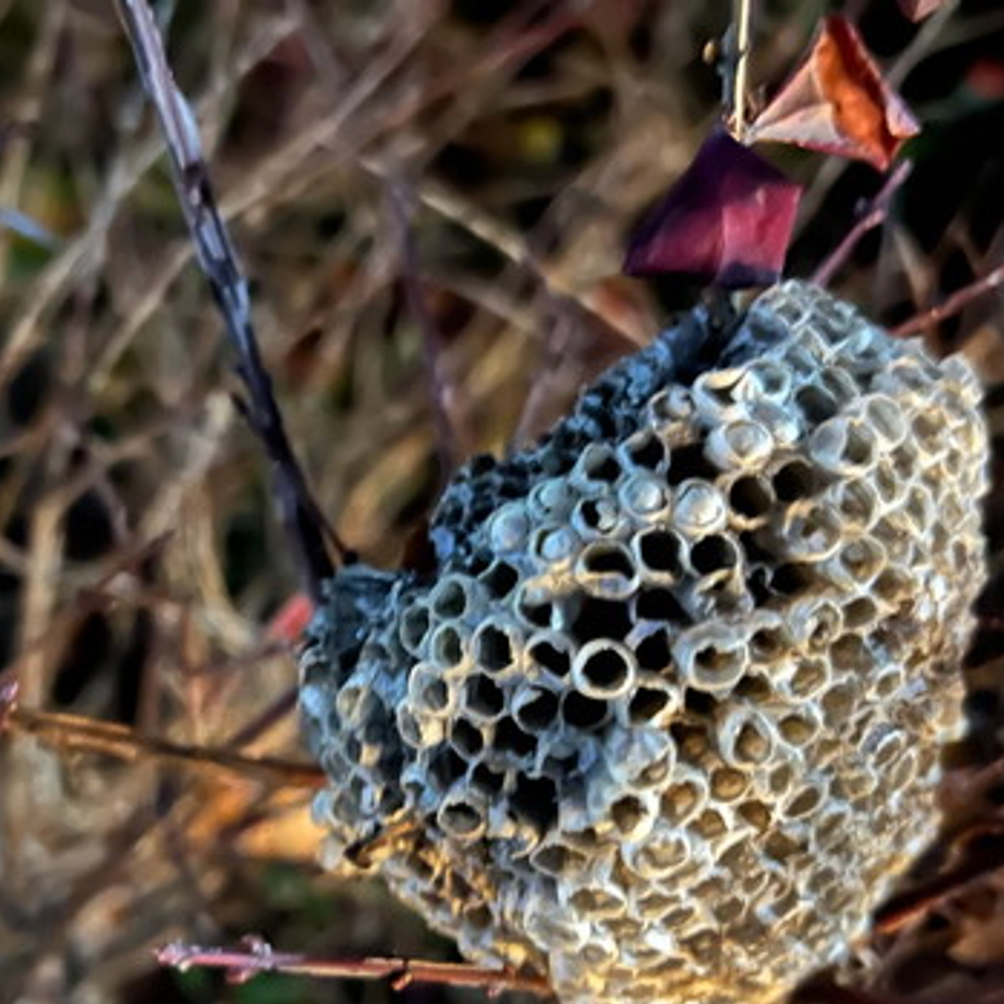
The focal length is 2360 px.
In this photo, does the gray nest comb lie less than 11 cm from the point the shot was taken from? Reply YES or NO. Answer: NO
How much distance lies between the curled dry leaf located at (838, 102) and the gray nest comb located at (671, 668), point to point, in centimetres? Leave out the unit. Answer: 6.5
What distance separates the curled dry leaf located at (838, 102) from the camera, in centimetres? Leave out the unit. Answer: 26.0
How far off is the spot at (827, 473) from whoever took this picture, in centimetres? Leave out the unit. Answer: 26.7
